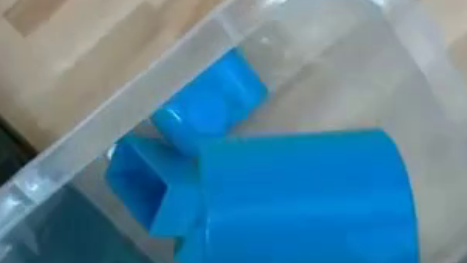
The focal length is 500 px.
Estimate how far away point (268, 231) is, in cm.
7.6
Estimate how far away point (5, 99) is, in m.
0.298
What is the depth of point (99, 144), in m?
0.165
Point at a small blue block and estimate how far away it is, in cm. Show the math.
Position in the image: (218, 99)
Edges: (168, 139), (252, 71)
Size in pixels = sqrt((252 - 168)^2 + (139 - 71)^2) = 108 px
Physical size ≈ 5.8 cm
Distance = focal length * physical size / size in pixels = 500 * 5.8 / 108 = 26.9 cm
